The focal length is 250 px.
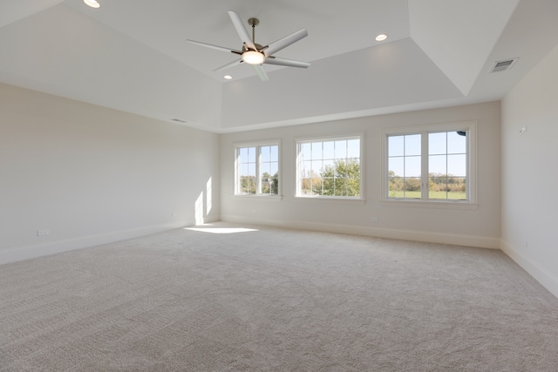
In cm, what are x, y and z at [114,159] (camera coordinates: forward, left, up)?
(511, 330, 52)

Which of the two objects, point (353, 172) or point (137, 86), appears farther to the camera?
point (353, 172)

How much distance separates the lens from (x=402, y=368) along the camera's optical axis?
163cm

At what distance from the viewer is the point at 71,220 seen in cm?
446

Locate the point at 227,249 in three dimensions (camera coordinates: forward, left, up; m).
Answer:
(4.43, 0.89, -1.11)

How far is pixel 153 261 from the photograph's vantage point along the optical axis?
12.3ft

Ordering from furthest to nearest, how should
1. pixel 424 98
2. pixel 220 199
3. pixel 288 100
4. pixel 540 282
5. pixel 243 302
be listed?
1. pixel 220 199
2. pixel 288 100
3. pixel 424 98
4. pixel 540 282
5. pixel 243 302

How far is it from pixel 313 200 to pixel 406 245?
2312 mm

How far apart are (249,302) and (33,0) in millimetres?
3627

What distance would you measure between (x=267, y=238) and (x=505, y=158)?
4.44 metres

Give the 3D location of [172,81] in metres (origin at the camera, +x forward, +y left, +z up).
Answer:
(4.80, 2.01, 1.97)

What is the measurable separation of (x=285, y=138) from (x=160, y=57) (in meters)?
3.35

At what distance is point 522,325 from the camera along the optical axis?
2.13 m

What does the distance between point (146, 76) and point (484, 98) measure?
585 centimetres

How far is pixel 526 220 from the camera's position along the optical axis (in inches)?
138

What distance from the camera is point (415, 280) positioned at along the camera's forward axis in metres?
3.07

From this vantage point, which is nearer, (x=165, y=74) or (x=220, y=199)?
(x=165, y=74)

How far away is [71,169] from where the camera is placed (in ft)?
14.7

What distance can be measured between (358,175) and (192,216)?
4.42 meters

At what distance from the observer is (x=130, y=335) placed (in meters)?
1.96

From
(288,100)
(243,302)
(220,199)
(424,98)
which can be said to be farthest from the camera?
(220,199)

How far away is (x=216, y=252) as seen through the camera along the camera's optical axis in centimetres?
427

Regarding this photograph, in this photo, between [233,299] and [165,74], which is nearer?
[233,299]
